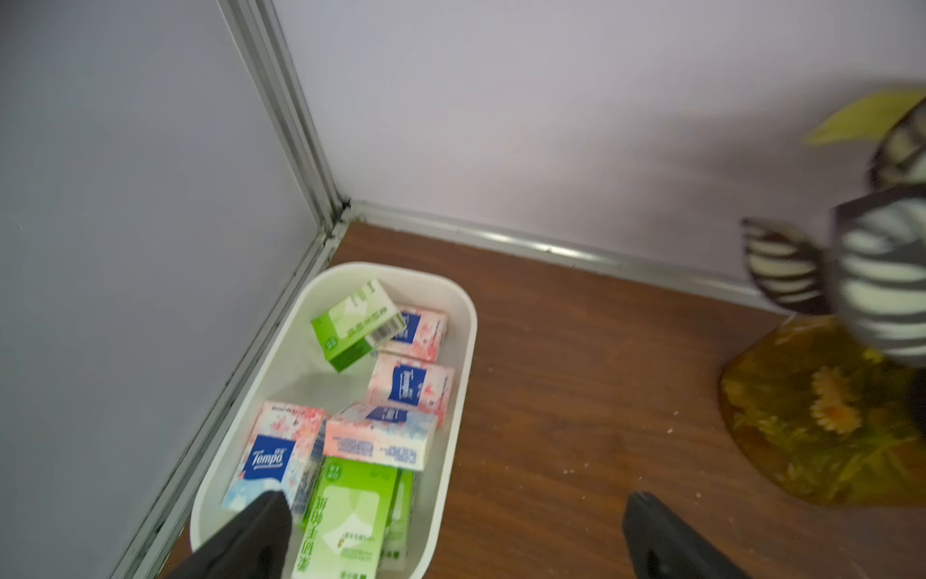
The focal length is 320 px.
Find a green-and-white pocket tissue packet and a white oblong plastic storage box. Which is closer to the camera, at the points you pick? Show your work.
Green-and-white pocket tissue packet: at (348, 511), depth ≈ 22.4 cm
White oblong plastic storage box: at (297, 379), depth ≈ 30.8 cm
Compare the depths: 22.4 < 30.8
Closer: green-and-white pocket tissue packet
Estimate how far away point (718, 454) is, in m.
0.308
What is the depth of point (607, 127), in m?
0.312
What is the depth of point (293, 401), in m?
0.305
